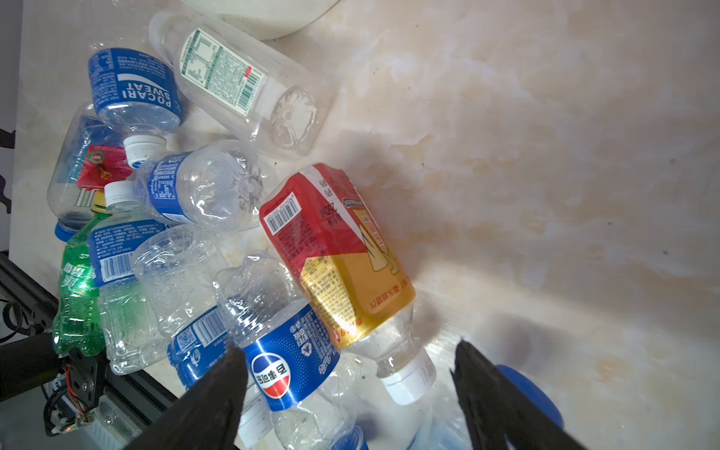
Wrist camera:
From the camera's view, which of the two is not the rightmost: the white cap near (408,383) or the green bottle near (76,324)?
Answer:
the green bottle
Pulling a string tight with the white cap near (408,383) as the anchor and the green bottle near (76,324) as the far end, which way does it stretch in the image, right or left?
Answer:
left
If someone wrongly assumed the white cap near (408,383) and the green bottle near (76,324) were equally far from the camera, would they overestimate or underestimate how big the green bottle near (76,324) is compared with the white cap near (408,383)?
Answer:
underestimate
